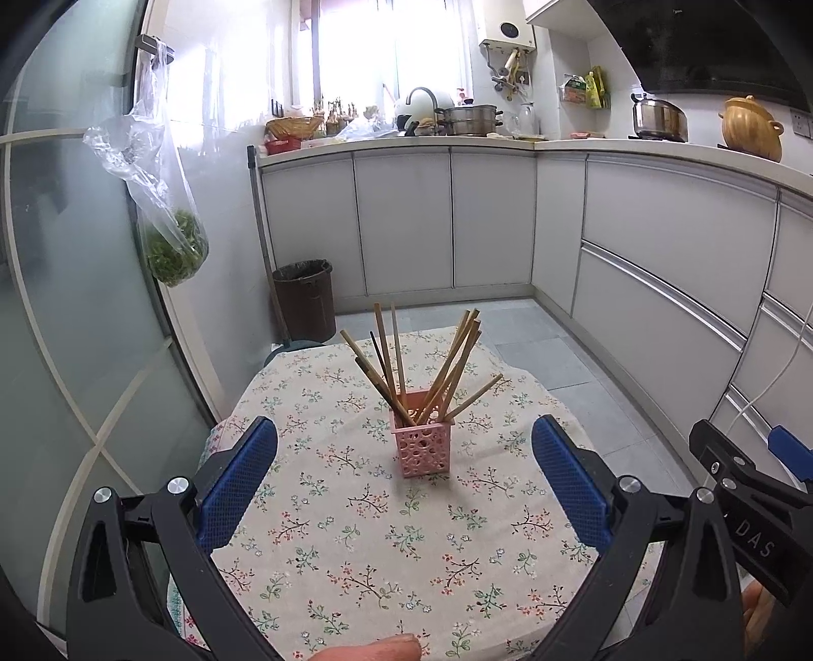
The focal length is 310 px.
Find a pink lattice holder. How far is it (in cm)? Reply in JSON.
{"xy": [425, 446], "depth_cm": 38.4}
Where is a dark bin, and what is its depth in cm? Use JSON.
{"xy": [303, 283], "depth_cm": 110.0}
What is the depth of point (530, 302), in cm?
148.5
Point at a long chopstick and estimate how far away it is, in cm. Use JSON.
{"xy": [456, 412], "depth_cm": 36.8}
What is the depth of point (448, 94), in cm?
134.9
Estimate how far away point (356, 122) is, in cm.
109.0
